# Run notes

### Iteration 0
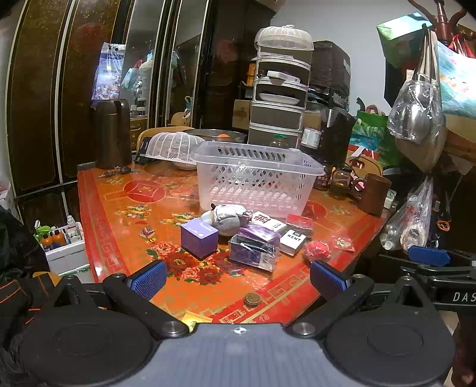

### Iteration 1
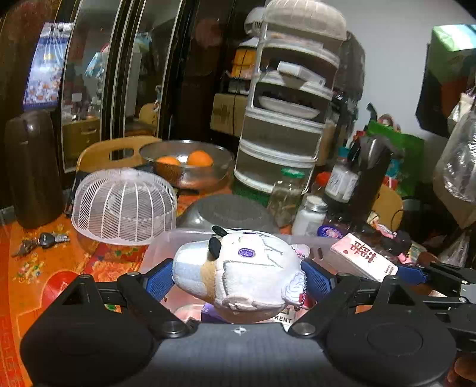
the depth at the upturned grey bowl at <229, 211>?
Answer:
Approx. 447mm.
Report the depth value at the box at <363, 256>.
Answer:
Approx. 178mm.
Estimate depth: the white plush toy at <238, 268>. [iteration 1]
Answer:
Approx. 115mm.
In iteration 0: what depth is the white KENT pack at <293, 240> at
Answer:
Approx. 385mm.
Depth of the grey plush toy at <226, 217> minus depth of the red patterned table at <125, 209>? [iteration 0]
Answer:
Approx. -96mm.
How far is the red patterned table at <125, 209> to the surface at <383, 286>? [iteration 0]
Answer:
Approx. 499mm.
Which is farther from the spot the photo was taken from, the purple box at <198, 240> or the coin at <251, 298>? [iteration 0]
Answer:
The purple box.
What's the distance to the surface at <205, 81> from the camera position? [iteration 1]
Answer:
Approx. 1140mm.
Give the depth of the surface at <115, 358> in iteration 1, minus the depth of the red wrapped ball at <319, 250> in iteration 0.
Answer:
-300mm.
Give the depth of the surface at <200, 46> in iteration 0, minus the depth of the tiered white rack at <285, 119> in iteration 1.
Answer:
663mm.
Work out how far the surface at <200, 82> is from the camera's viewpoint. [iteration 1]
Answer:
Approx. 1119mm.
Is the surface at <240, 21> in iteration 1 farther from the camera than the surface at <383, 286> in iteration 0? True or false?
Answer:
True.
